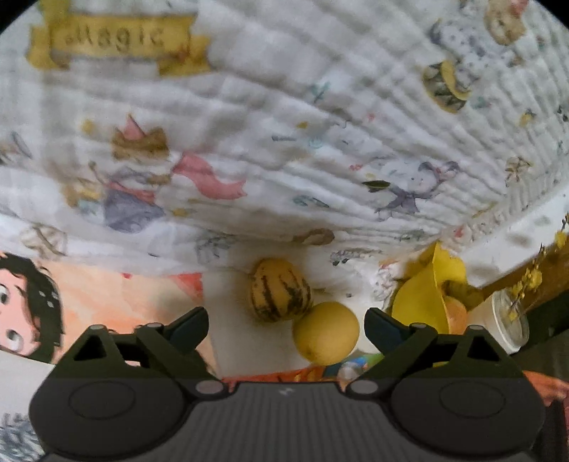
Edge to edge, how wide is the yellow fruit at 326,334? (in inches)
2.2 inches
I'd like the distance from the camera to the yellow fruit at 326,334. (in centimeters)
20.0 centimeters
